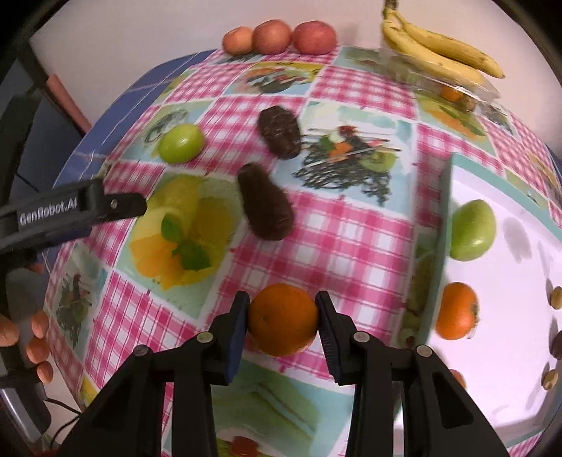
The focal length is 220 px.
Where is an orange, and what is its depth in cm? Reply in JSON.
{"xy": [283, 320], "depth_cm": 9.3}
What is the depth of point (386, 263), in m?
0.133
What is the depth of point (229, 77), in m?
0.249
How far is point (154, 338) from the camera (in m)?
0.136
